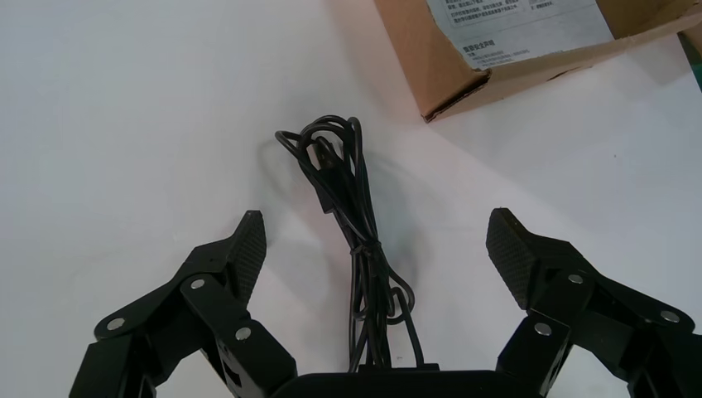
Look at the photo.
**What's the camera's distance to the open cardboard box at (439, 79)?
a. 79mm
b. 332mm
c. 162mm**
c

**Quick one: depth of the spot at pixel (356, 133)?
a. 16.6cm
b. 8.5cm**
a

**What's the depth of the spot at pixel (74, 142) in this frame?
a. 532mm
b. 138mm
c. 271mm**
b

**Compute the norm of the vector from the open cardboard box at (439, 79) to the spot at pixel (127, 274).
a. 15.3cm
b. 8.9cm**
a

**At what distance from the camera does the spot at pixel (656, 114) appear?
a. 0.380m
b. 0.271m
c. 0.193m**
b

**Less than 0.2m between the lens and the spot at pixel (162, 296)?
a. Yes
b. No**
a

